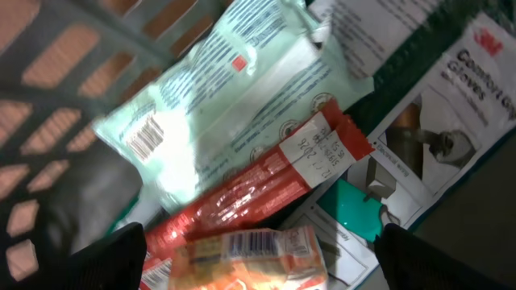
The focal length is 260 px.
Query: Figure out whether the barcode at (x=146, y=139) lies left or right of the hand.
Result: Left.
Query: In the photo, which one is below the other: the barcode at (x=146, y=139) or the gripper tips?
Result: The gripper tips.
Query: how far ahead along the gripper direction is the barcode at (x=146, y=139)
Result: ~1.9 inches.
